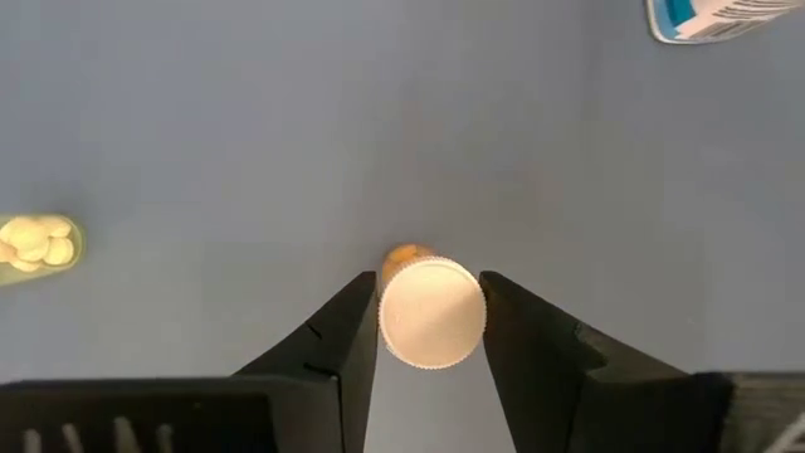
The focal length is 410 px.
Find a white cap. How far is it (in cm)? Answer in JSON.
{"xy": [432, 301], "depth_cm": 9.5}
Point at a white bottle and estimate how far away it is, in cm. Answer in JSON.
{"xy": [688, 20], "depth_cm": 14.2}
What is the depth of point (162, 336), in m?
0.16
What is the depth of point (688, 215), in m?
0.17
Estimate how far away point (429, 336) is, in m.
0.10
